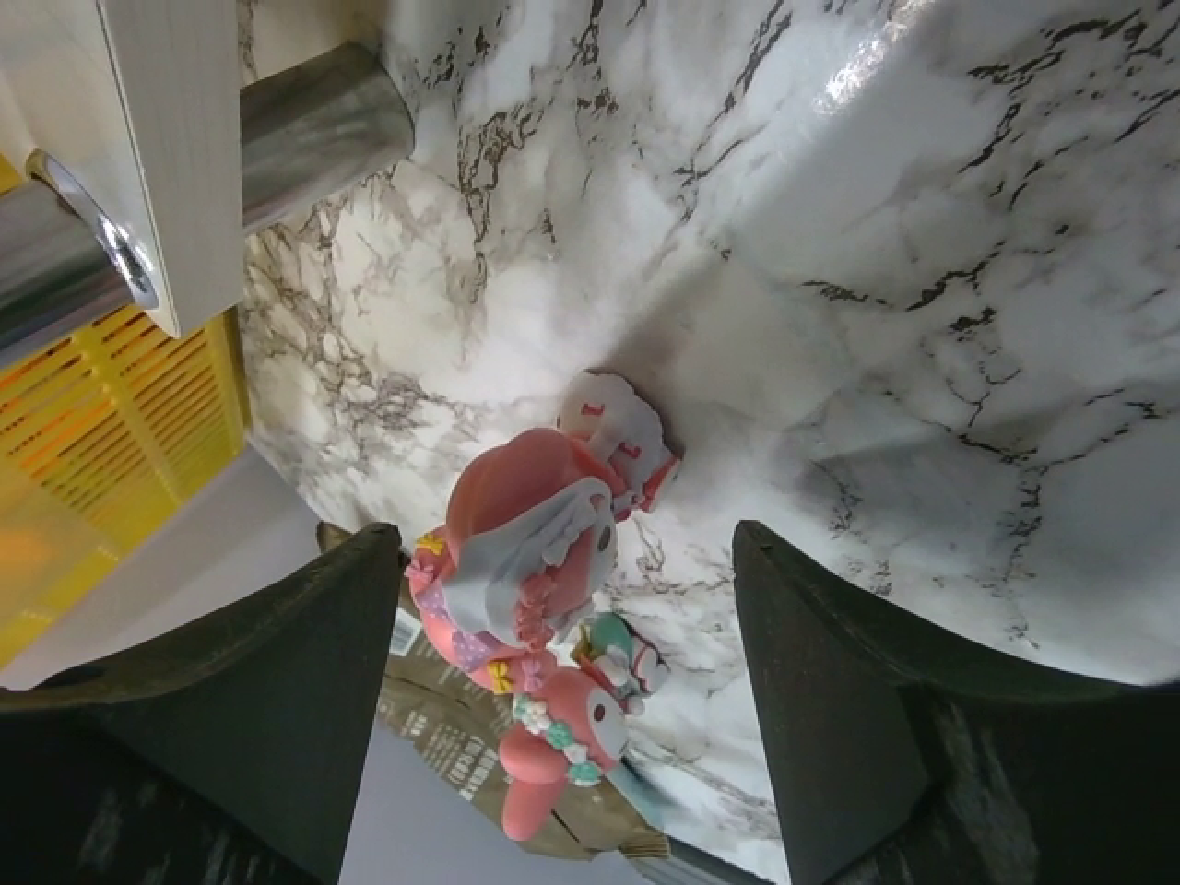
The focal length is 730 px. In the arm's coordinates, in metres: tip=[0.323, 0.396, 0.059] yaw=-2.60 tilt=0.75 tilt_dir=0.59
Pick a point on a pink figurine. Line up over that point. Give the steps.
Pink figurine: at (506, 576)
Going straight down, the gripper lands at: (565, 541)
Error right in the picture ~ -0.002 m
Error up in the picture ~ 0.002 m
Picture right, in the arm's axes = (cos(yaw), sin(yaw)) = (cos(-2.60), sin(-2.60)) = (-0.857, -0.516)
Picture up, in the arm's axes = (-sin(yaw), cos(yaw)) = (0.516, -0.857)
Move = error right * picture right + error up * picture up = -0.002 * (-0.857, -0.516) + 0.002 * (0.516, -0.857) = (0.003, -0.001) m
Target = tip + move = (0.323, 0.396) + (0.003, -0.001) = (0.326, 0.395) m
Distance to move = sqrt(0.003**2 + (-0.001)**2) = 0.003 m
Lined up before the move (within 0.02 m)? 0.003 < 0.02, so yes
